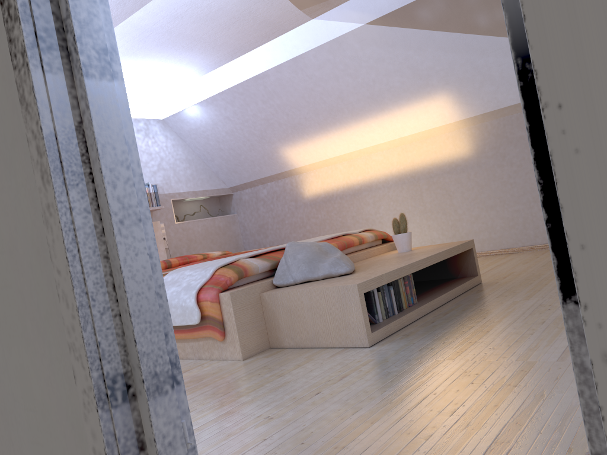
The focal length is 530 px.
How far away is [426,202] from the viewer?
17.4 ft

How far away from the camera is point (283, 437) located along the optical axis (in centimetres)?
160

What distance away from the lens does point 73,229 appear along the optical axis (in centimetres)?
104

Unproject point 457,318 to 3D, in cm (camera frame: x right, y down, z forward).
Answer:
(80, 47, 271)

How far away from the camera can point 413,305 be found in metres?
2.98

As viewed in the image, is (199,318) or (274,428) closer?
(274,428)

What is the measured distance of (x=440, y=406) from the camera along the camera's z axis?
63.1 inches

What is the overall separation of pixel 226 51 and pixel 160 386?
4368 millimetres

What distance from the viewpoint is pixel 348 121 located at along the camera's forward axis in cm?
539

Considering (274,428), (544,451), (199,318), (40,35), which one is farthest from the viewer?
(199,318)

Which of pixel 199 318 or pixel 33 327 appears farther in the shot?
pixel 199 318

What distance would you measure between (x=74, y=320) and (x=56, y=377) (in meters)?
0.59

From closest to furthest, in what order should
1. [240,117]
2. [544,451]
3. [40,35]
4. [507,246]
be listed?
1. [40,35]
2. [544,451]
3. [507,246]
4. [240,117]

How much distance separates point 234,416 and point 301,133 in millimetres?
4217

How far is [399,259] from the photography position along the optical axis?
10.7 ft

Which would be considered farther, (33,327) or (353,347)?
(353,347)

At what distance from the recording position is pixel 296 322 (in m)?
2.73

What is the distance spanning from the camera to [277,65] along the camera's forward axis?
5123mm

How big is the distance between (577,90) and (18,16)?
102cm

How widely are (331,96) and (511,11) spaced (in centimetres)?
477

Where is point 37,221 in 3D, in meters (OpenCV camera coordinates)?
(-0.74, -0.02, 1.46)

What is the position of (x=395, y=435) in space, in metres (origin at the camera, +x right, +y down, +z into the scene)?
(0.25, 0.58, 1.46)

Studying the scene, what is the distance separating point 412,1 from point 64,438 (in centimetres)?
392
